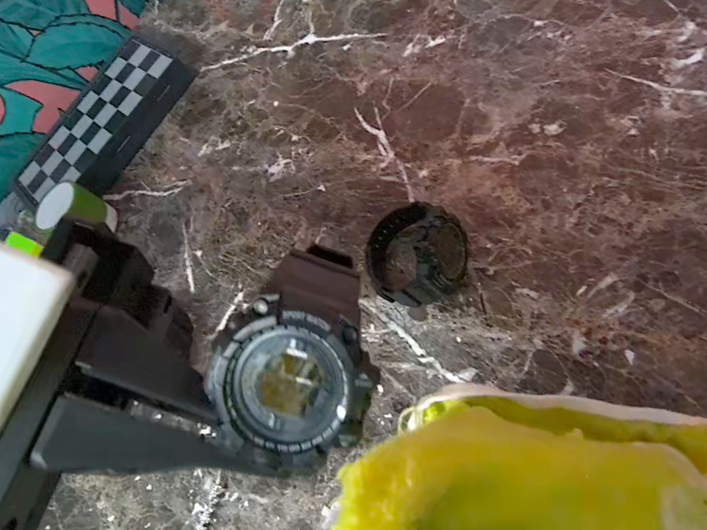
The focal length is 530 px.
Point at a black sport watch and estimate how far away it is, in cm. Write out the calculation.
Position in the image: (292, 377)
Endpoints: (207, 378), (361, 347)
Size in pixels = √((361 − 207)² + (378 − 347)²) = 157 px
Real size ≈ 4.7 cm
Distance from the camera = focal length × real size / size in pixels = 530 × 4.7 / 157 = 15.9 cm
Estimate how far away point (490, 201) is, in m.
0.417
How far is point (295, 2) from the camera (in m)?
0.640
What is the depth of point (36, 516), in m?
0.161
